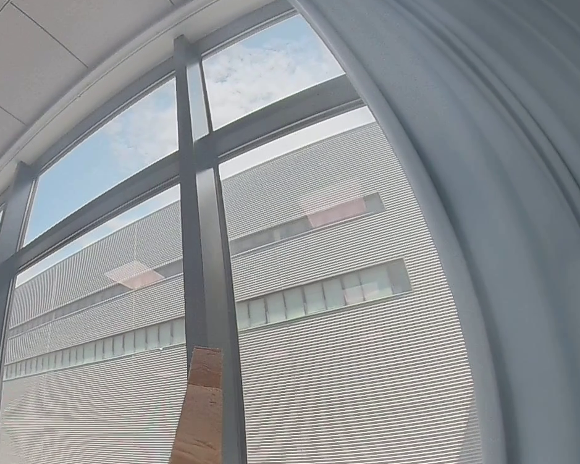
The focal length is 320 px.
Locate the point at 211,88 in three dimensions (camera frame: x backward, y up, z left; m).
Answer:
(-1.454, 0.669, 0.317)

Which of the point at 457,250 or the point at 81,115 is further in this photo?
the point at 81,115

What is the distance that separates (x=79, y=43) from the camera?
1.475 metres

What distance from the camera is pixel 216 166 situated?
112.9 cm

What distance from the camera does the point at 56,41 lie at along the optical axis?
4.604ft

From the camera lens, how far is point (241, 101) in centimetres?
130.4

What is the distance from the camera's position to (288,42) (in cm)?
142.2

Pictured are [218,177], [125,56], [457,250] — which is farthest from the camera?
[125,56]

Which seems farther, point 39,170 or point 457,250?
point 39,170

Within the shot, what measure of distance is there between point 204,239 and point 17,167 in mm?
1903

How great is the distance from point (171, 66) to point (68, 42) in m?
0.587

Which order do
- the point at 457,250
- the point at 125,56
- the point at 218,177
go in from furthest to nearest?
1. the point at 125,56
2. the point at 218,177
3. the point at 457,250

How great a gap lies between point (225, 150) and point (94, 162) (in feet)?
3.067

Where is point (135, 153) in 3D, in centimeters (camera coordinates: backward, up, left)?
(-141.6, 39.9, 68.6)

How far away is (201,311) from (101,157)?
1257 millimetres

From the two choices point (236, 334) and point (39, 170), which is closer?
point (236, 334)

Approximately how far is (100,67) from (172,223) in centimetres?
114.4

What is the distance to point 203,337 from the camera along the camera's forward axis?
0.710m

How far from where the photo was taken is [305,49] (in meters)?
1.339

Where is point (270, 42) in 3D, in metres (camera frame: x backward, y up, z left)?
(-1.474, 0.872, 0.043)

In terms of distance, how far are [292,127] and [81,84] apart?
1291mm

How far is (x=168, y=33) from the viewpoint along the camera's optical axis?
156.3cm

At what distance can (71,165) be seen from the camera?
1670 mm
